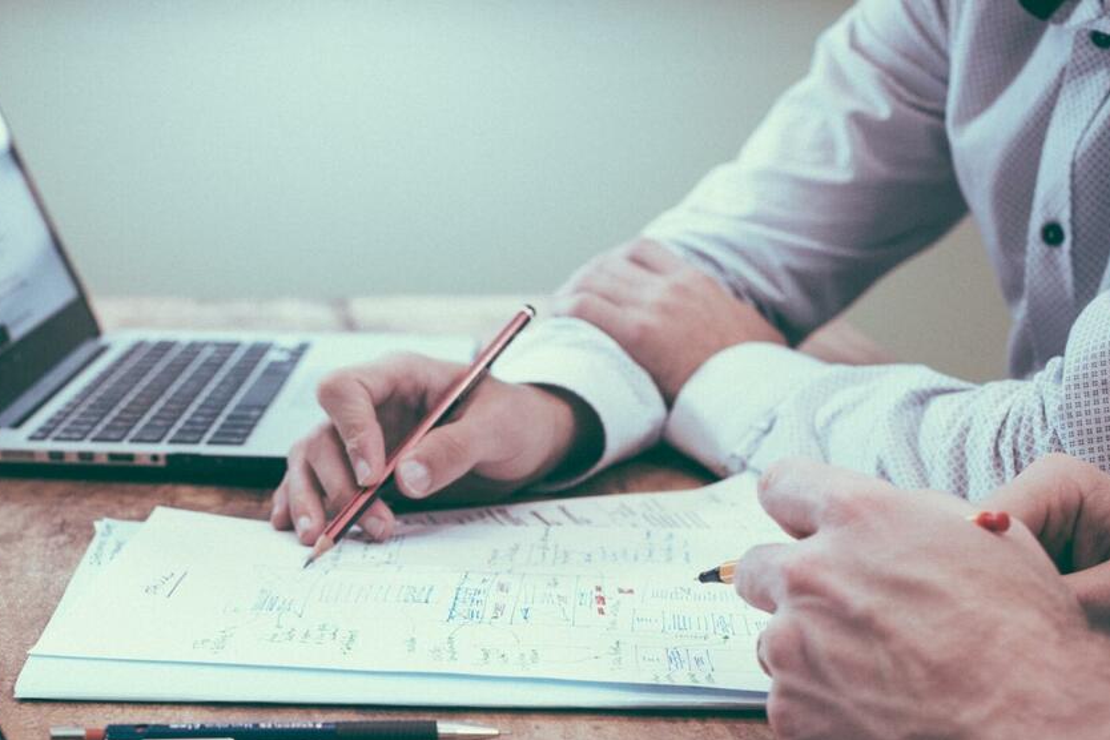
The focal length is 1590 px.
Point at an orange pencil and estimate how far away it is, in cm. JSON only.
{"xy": [978, 521], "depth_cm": 52.7}
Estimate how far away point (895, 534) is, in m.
0.526
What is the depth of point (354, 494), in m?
0.691
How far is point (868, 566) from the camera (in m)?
0.522
